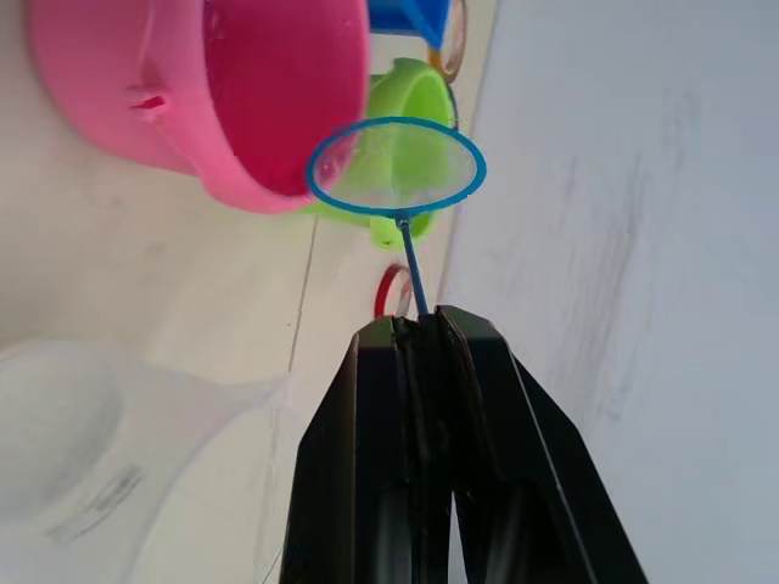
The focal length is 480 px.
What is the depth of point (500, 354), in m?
0.070
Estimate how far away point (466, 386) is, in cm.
6.6
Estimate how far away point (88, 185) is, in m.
0.210
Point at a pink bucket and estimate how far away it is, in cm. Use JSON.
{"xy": [147, 96], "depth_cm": 14.3}
